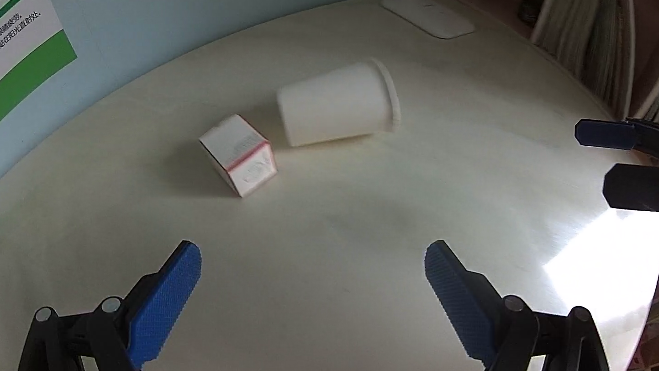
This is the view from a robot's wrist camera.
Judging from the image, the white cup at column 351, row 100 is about 8.5cm long.
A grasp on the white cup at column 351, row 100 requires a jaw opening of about 5.1cm.
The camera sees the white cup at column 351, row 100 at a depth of 19.8cm.
